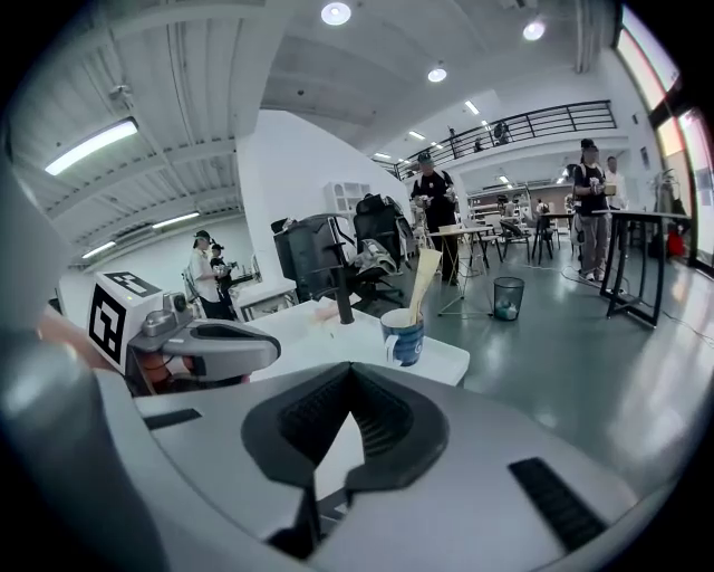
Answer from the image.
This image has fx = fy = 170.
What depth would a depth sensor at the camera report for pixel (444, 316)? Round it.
Around 1.2 m
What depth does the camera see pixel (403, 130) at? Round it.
Around 5.1 m
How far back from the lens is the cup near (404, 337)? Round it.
Around 0.3 m
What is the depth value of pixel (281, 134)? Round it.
Around 2.3 m
